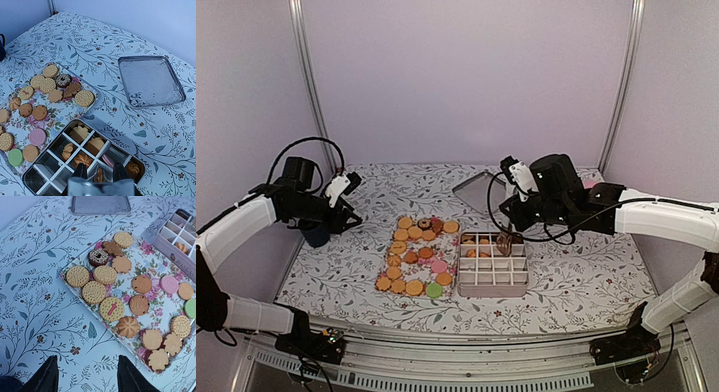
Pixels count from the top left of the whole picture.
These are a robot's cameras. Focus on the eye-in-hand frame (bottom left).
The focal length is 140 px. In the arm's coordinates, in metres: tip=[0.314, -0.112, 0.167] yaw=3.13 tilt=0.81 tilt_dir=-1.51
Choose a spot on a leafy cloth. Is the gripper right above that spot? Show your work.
Leafy cloth: at (19, 298)
Going straight down, the gripper lands at: (94, 350)
Gap right in the picture: about -0.171 m
Gap up in the picture: about 0.108 m
Picture right, in the arm's axes = (cos(yaw), sin(yaw)) = (cos(3.13), sin(3.13)) = (-1.000, 0.012)
Picture up, in the arm's axes = (-sin(yaw), cos(yaw)) = (-0.012, -1.000)
Move = gap right * picture right + gap up * picture up = -0.171 * (-1.000, 0.012) + 0.108 * (-0.012, -1.000) = (0.170, -0.110) m
Goal = tip + move = (0.314, -0.112) + (0.170, -0.110) = (0.484, -0.222) m
Length of the move = sqrt(0.170^2 + (-0.110)^2) = 0.202 m
Lined up (within 0.02 m)? 0.202 >= 0.02, so no
